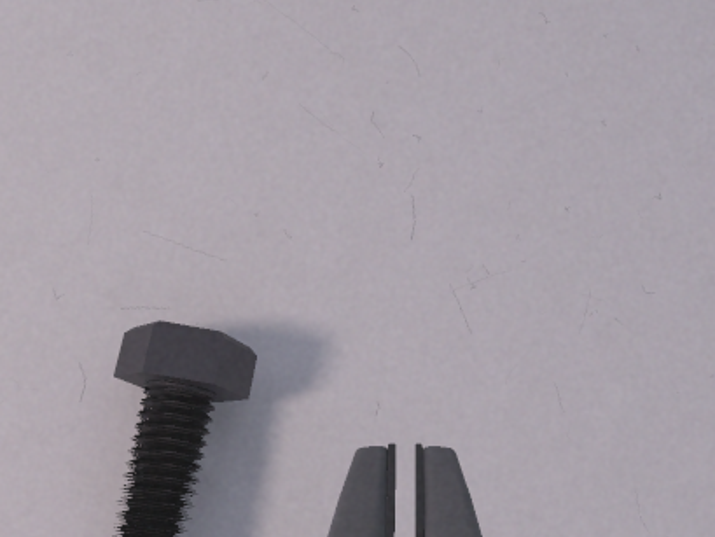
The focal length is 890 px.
Q: Does the point at (616, 214) lie beyond 0.4 m of the camera?
A: No
Q: the depth at the bolt located at (172, 431)?
A: About 0.232 m
Q: How far does the camera sit from the point at (409, 244)?
A: About 0.280 m
Q: What's the range from the camera to the point at (326, 439)?
A: About 0.259 m
